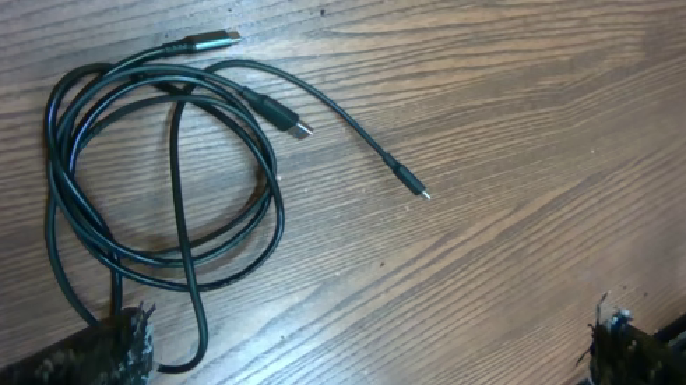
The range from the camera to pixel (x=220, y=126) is 10.9 in.
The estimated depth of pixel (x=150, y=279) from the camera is 10.5 in.
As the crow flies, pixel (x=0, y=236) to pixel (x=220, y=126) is 4.9 in.
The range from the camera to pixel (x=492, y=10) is 13.0 in.
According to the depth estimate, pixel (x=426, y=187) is 13.2 in from the camera.
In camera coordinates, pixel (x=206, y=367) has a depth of 11.7 in.
